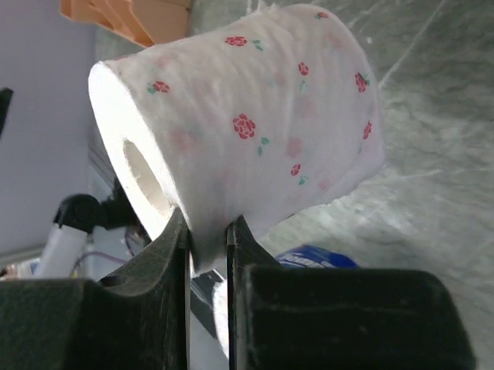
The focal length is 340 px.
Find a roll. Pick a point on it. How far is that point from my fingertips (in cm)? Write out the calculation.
Where the fingertips would meet: at (222, 215), depth ≈ 14.9 cm
Roll: at (250, 118), depth ≈ 13.0 cm
Ahead = object depth - fingertip depth = 13.0 - 14.9 = -1.9 cm
Right of the fingertips ≈ 1.1 cm
Down from the fingertips ≈ -4.0 cm
Straight-line distance = √(ahead² + right² + down²) = √((-1.9)² + 1.1² + (-4.0)²) = 4.6 cm
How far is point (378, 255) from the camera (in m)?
0.31
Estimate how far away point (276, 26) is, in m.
0.15
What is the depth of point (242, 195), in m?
0.13
